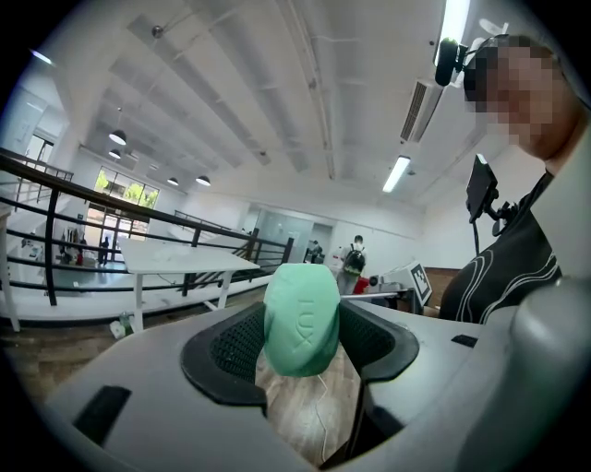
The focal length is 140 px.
What depth would a depth sensor at the camera report for the backpack at column 354, row 260?
[A] 5.65 metres
[B] 2.58 metres
[C] 1.18 metres
B
Give the depth of point column 191, row 212 relative to the camera.
[A] 3.83 metres
[B] 10.17 metres
[C] 16.58 metres
[D] 6.24 metres
D
Point column 380, row 157 vs point column 392, row 129: how much deeper into the scene is the first?
[A] 0.39 metres
[B] 0.18 metres
[C] 0.85 metres
C
Distance of point column 247, row 285 from the lens?
[A] 8.44 metres
[B] 2.76 metres
[C] 1.58 metres
[D] 4.83 metres
B
